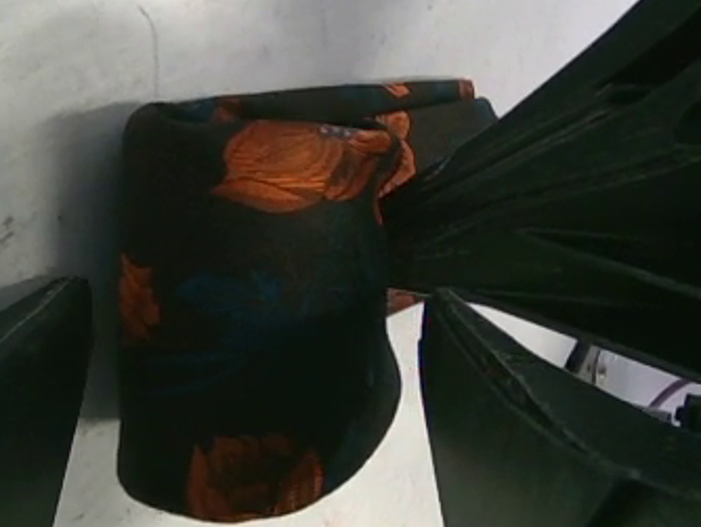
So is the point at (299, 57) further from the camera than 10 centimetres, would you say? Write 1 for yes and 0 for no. 1
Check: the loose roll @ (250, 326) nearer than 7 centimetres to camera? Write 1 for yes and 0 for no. 0
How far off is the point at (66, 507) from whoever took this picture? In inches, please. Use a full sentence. Looking through the camera, the point at (66, 507) is about 6.2 inches away.
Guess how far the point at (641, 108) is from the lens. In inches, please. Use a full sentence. Along the camera's viewing axis, the point at (641, 108) is 5.8 inches out.
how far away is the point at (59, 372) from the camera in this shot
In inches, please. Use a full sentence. Looking through the camera, the point at (59, 372) is about 5.1 inches away.
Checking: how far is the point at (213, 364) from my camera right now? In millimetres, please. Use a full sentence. From where the picture was taken, the point at (213, 364) is about 128 millimetres away.
